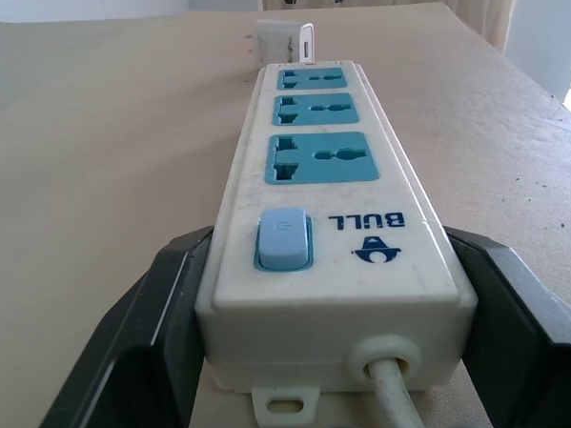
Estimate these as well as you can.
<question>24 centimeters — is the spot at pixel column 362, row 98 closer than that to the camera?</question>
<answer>yes</answer>
